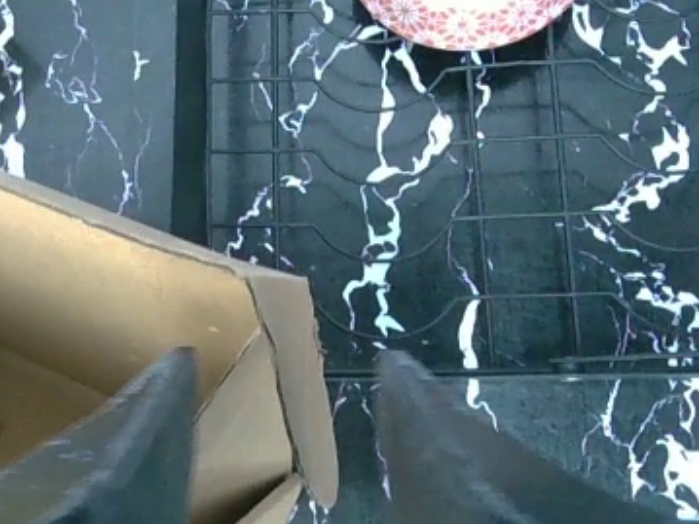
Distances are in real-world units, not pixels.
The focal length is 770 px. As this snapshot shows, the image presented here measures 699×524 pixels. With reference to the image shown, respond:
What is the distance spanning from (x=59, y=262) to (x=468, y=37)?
208mm

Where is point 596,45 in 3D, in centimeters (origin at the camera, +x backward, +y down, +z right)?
(-37.6, -10.4, 11.8)

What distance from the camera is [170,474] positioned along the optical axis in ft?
0.340

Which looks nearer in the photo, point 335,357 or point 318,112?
point 335,357

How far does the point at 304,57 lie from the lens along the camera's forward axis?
0.386 metres

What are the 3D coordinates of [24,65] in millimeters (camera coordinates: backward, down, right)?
(-398, -106, -175)

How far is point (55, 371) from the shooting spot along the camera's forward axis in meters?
0.359

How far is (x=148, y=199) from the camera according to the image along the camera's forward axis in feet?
1.238

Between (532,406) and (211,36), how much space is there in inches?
9.50

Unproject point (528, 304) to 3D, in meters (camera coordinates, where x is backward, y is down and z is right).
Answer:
(-0.354, 0.020, 0.081)

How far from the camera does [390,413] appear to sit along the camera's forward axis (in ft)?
0.397

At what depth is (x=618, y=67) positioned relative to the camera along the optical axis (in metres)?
0.373

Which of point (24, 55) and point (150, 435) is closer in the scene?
point (150, 435)

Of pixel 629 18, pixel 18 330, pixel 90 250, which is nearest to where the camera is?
pixel 90 250

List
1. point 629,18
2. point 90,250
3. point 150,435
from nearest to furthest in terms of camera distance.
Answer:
1. point 150,435
2. point 90,250
3. point 629,18

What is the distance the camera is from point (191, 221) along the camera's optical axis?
35.9 centimetres

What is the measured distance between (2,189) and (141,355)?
96mm

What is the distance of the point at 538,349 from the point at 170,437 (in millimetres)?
269

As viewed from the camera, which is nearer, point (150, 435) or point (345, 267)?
point (150, 435)

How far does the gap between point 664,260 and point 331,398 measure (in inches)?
6.42

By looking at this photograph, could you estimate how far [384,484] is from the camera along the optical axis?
342 millimetres

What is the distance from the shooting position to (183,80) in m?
0.371

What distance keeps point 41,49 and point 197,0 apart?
0.317 feet
